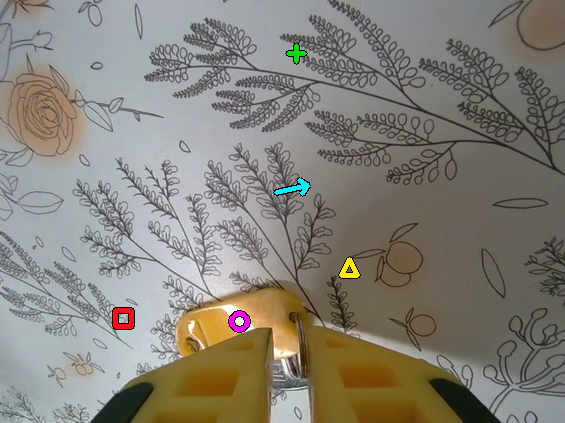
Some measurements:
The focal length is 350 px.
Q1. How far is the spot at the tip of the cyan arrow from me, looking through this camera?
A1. 0.094 metres

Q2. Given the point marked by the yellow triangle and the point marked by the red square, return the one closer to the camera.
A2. The point marked by the yellow triangle

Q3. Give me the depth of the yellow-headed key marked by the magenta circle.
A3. 0.110 metres

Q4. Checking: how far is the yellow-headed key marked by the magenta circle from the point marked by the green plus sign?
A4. 0.080 metres

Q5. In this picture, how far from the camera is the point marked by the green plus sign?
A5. 0.086 metres

